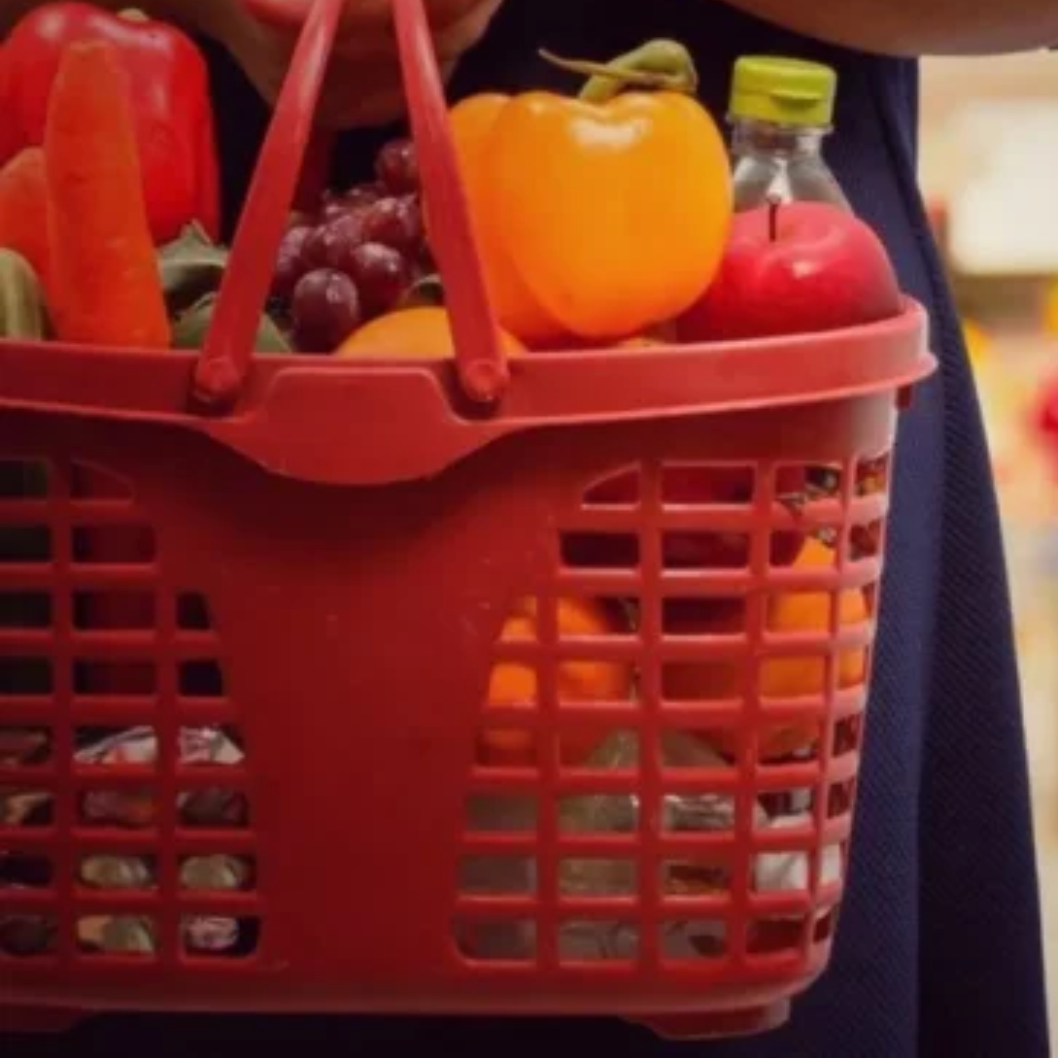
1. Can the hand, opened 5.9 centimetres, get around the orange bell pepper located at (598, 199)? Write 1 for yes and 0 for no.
0
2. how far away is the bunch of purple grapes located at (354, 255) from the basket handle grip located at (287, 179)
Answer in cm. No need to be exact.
~12 centimetres.
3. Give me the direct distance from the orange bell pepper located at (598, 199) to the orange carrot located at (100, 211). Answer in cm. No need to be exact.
~17 centimetres.
